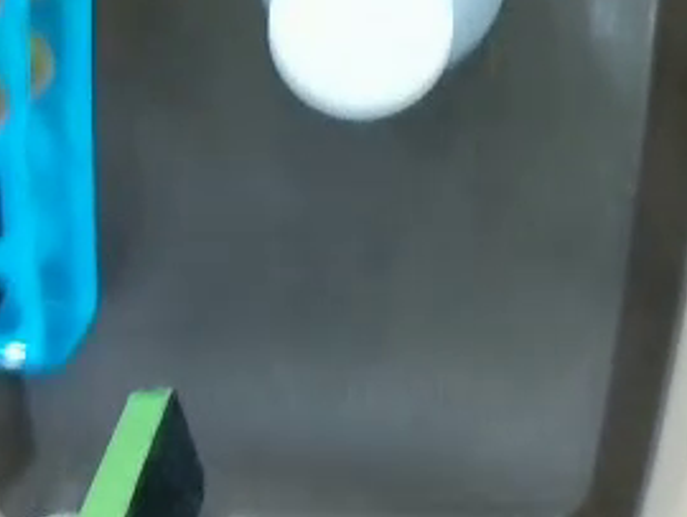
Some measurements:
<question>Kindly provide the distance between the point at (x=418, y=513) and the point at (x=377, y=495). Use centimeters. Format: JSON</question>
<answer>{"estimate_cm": 2.1}</answer>
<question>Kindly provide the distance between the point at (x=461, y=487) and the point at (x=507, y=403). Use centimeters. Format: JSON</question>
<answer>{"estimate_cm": 4.9}</answer>
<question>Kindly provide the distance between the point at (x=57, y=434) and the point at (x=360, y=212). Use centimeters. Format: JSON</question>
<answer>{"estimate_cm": 17.9}</answer>
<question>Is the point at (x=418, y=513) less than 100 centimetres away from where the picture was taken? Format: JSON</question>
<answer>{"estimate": true}</answer>
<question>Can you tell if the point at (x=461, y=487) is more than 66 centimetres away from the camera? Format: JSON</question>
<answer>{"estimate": false}</answer>
